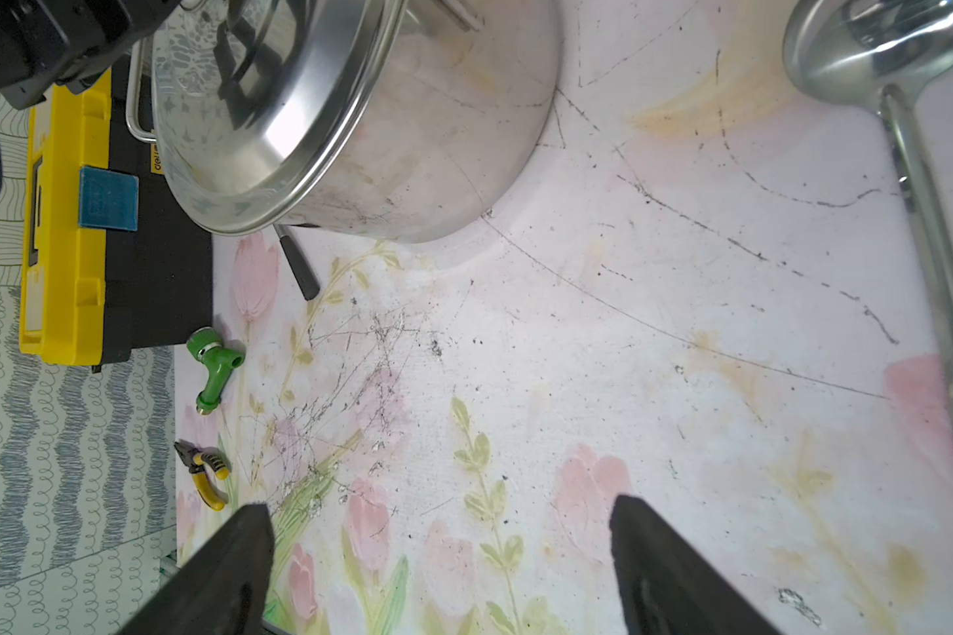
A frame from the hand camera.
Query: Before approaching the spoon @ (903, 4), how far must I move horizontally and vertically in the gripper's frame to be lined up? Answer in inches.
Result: 7.5 inches to the right, 3.9 inches up
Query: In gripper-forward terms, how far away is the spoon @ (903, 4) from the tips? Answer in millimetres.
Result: Approx. 146 millimetres
